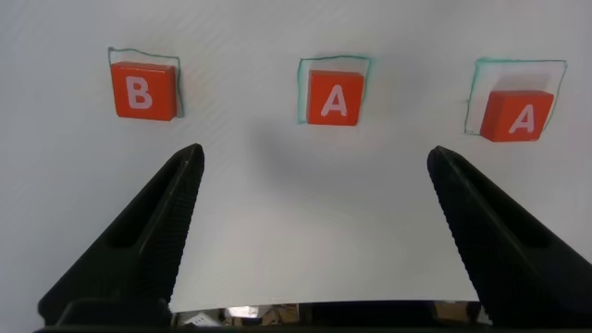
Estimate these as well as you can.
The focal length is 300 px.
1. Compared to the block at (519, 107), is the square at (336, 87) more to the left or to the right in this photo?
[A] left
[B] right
[A]
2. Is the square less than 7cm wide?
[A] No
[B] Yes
[B]
